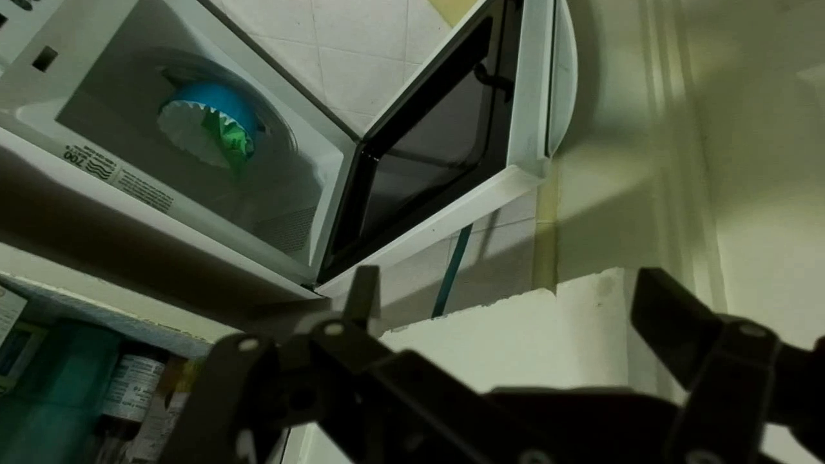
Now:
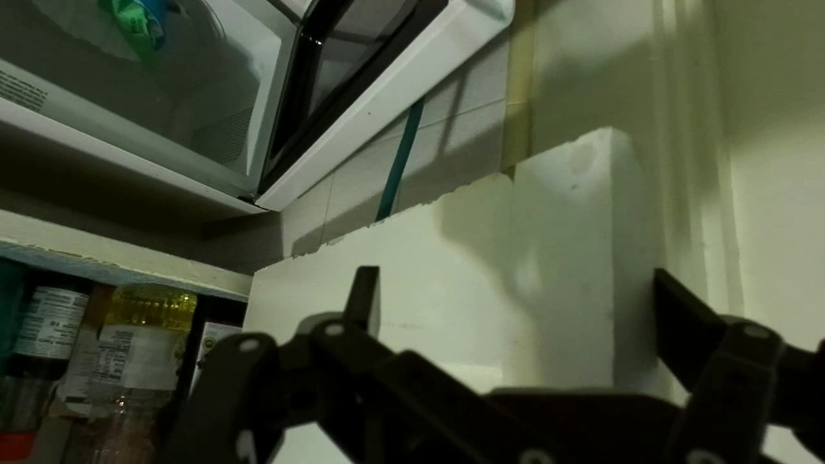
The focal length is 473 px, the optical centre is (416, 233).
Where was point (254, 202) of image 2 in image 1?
[313, 290]
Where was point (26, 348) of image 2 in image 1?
[111, 410]
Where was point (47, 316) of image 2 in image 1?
[132, 381]
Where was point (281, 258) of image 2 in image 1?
hidden
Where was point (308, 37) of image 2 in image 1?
[367, 155]
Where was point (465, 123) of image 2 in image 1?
[501, 234]
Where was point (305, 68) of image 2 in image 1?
[362, 179]
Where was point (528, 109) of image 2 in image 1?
[554, 228]
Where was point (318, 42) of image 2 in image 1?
[376, 159]
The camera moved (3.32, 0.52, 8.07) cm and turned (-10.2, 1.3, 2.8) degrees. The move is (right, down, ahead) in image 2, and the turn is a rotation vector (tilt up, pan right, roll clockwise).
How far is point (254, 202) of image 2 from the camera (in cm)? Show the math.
In image 1: (313, 290)
Lens distortion: small
Corrected for the turn = (313, 290) rotated by (10.2, -1.3, -2.8) degrees = (303, 211)
Disparity in x = 303 - 254 = 49 px
Pixels from centre = 303 - 416 = -113 px
Depth = (focal length × move right - pixels from centre × move ahead) / disparity = (473 × 3.32 - (-113) × 8.07) / 49 = (1570.36 - (-911.91)) / 49 = 2482.27 / 49 = 50.7 cm
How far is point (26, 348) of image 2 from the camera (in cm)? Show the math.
In image 1: (111, 410)
Lens distortion: small
Corrected for the turn = (111, 410) rotated by (10.2, -1.3, -2.8) degrees = (118, 335)
Disparity in x = 118 - 26 = 92 px
Pixels from centre = 118 - 416 = -298 px
Depth = (focal length × move right - pixels from centre × move ahead) / disparity = (473 × 3.32 - (-298) × 8.07) / 92 = (1570.36 - (-2404.86)) / 92 = 3975.22 / 92 = 43.2 cm
